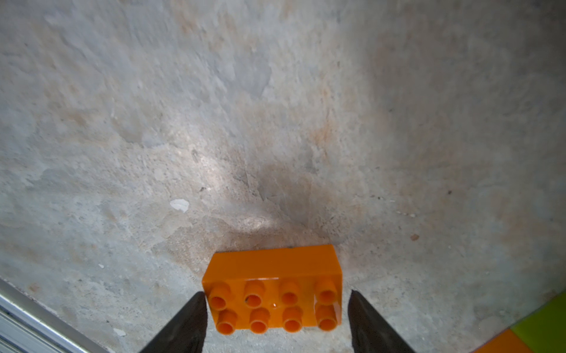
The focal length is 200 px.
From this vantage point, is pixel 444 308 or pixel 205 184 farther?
pixel 444 308

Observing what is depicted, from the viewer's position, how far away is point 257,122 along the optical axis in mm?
86

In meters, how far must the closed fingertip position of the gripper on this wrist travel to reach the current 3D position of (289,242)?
0.03

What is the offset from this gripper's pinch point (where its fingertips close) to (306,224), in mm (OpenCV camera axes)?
(15, -32, 7)

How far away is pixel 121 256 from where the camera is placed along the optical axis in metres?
0.11

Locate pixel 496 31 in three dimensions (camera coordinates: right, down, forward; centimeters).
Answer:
(8.1, -5.3, 7.2)

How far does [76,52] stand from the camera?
80 millimetres

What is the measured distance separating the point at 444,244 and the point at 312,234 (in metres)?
0.07

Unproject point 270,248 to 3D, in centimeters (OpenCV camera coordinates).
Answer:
(-0.3, 3.2, 10.7)

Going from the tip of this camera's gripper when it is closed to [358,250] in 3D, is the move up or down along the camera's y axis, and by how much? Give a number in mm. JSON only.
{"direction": "up", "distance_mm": 18}

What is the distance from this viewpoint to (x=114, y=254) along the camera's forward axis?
11.3 cm

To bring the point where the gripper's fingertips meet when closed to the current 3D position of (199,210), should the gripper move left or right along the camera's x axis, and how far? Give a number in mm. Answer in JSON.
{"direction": "left", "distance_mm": 39}

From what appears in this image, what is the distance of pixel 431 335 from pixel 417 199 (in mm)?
92

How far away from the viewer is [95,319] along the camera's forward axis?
0.13 metres

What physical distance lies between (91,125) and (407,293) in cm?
18.1

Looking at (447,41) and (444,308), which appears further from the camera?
(444,308)

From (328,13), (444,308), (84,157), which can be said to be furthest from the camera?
(444,308)

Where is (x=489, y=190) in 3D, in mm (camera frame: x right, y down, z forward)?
(100, 2, 92)

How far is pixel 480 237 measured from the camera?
0.10 m

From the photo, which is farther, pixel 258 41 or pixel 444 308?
pixel 444 308

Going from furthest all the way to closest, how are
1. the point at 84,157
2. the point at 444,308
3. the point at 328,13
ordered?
1. the point at 444,308
2. the point at 84,157
3. the point at 328,13

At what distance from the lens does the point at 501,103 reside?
3.16 inches

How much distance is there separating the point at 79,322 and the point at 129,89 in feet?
0.50

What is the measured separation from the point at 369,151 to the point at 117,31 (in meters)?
0.11

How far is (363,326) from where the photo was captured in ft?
0.25

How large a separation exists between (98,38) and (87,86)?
0.74 inches

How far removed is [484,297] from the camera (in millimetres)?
112
